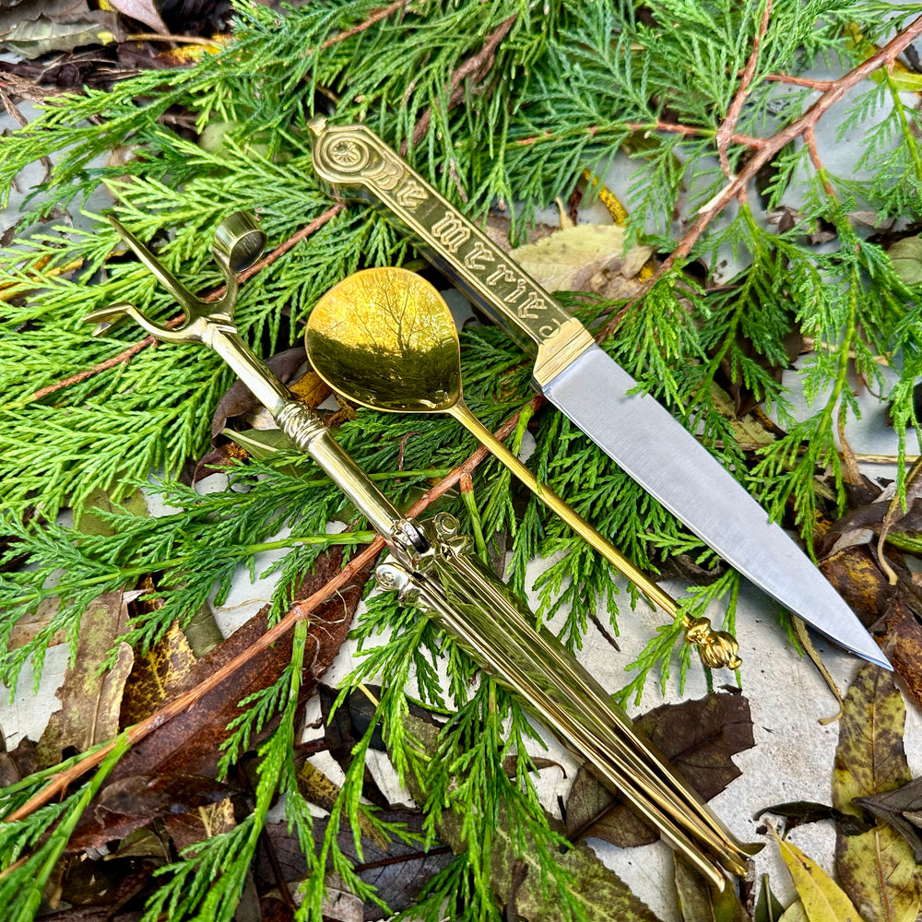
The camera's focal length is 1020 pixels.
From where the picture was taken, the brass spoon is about 28.0 cm away.
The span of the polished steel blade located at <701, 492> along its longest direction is 12.0 cm.
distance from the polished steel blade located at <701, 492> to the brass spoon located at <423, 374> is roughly 8.2 cm
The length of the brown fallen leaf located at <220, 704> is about 10.5 cm.
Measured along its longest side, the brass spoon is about 15.2 cm.
